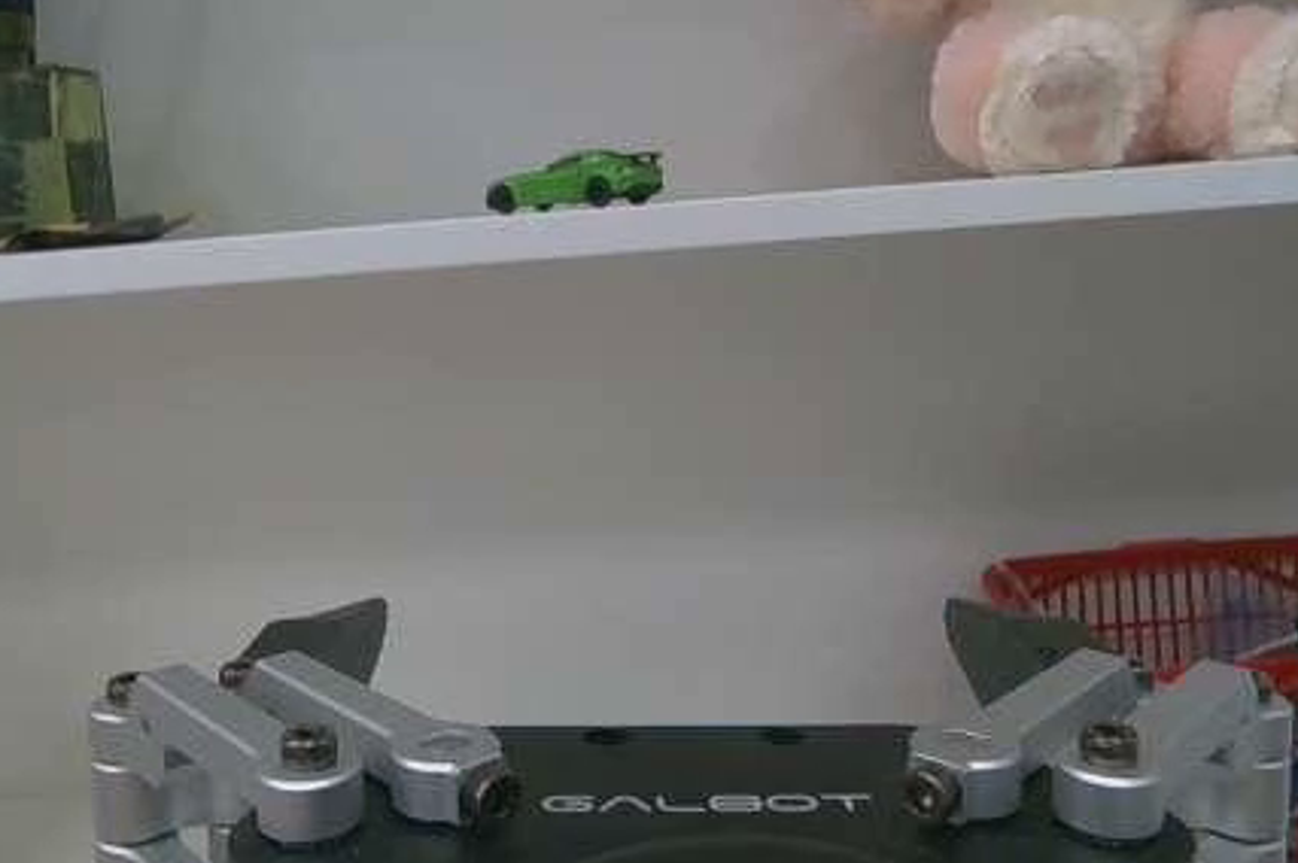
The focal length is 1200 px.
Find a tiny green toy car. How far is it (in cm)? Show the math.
Location: (573, 177)
Endpoints: (492, 187), (664, 171)
Size in pixels = sqrt((664 - 492)**2 + (187 - 171)**2) = 173 px
Physical size ~ 7.8 cm
Distance = focal length * physical size / size in pixels = 1200 * 7.8 / 173 = 54.1 cm
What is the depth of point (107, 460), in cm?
73.0
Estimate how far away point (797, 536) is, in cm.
73.0
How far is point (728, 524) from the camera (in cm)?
72.9
